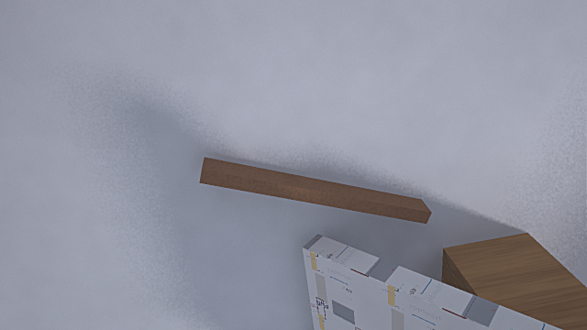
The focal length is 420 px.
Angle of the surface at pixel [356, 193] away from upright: 1°
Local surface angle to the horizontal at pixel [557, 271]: 90°
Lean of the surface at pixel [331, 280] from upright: 43°
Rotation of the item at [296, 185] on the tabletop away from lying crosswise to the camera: 16°
